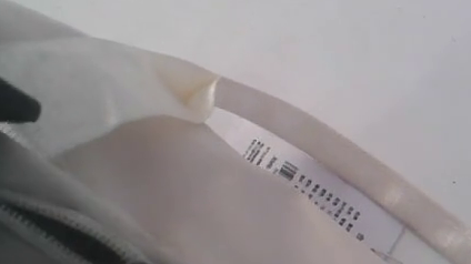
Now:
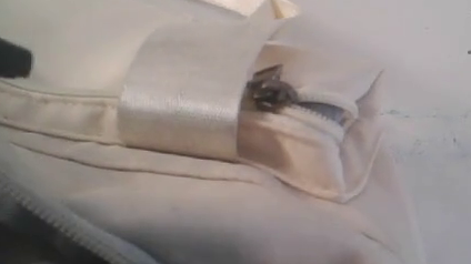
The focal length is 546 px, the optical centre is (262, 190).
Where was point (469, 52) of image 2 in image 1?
out of view
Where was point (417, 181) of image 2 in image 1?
out of view
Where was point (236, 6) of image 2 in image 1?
out of view
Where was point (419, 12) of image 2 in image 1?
out of view
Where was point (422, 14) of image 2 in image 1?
out of view
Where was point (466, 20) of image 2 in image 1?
out of view
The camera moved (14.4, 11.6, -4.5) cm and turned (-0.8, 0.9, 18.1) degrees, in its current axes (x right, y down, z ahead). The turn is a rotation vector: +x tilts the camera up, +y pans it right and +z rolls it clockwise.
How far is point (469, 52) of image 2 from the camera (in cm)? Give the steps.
Same point in image 1: out of view, so can't triangulate
Depth ≈ 29.6 cm
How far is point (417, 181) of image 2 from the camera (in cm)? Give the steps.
Same point in image 1: out of view, so can't triangulate
Depth ≈ 29.2 cm
